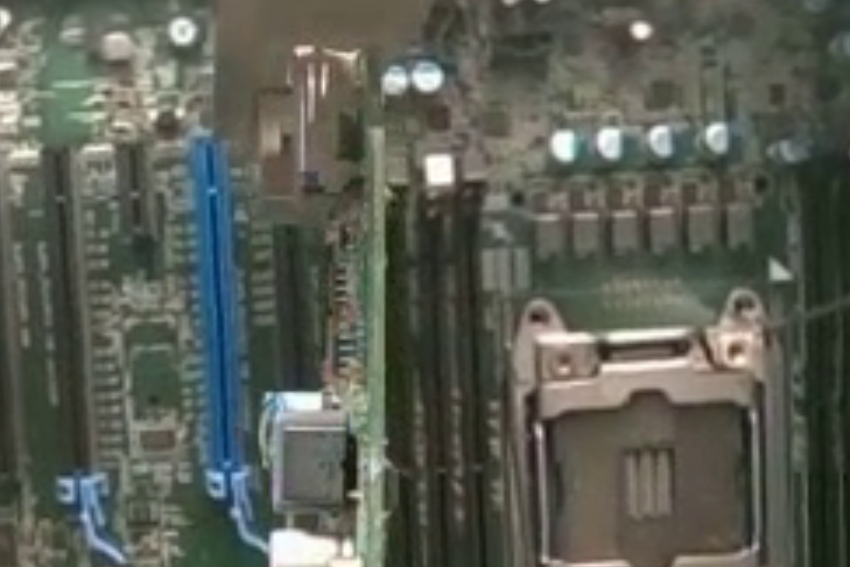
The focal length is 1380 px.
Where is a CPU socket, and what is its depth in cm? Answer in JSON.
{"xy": [648, 435], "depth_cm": 37.9}
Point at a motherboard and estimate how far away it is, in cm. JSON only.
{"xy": [659, 341], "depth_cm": 37.6}
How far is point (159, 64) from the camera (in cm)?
37.7
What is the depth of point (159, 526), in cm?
38.8
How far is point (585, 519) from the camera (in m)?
0.38
